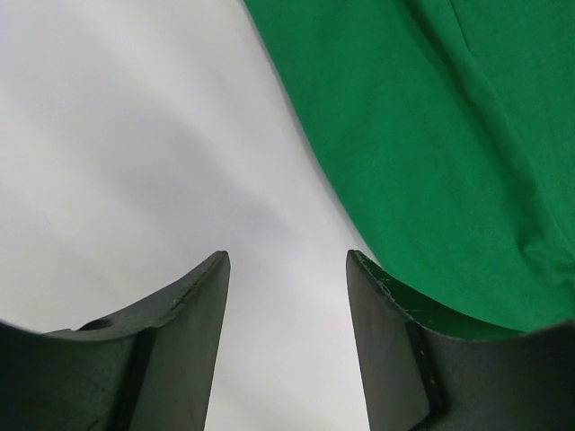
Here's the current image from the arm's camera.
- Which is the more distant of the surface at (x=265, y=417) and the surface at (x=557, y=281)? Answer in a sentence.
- Of the surface at (x=265, y=417) and the surface at (x=557, y=281), the more remote from the camera is the surface at (x=265, y=417).
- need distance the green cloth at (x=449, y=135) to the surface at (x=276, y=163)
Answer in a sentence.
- The green cloth at (x=449, y=135) and the surface at (x=276, y=163) are 10 cm apart.
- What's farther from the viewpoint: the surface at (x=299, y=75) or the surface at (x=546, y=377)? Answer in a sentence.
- Out of the surface at (x=299, y=75) and the surface at (x=546, y=377), the one further from the camera is the surface at (x=299, y=75).
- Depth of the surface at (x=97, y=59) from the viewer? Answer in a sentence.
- Seen from the camera, the surface at (x=97, y=59) lies at a depth of 20 cm.
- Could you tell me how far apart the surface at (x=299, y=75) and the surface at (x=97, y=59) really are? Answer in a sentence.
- The distance from the surface at (x=299, y=75) to the surface at (x=97, y=59) is 11 cm.
